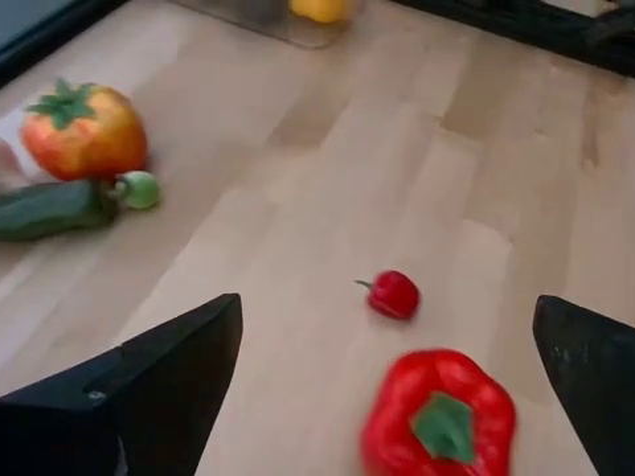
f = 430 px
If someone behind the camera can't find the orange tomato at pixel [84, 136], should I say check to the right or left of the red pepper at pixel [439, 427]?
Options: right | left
left

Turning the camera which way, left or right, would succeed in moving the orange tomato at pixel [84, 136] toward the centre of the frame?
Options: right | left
left

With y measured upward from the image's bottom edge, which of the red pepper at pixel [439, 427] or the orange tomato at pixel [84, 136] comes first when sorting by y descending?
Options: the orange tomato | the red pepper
the orange tomato

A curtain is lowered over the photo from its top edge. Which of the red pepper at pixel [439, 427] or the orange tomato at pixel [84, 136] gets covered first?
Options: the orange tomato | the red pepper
the orange tomato

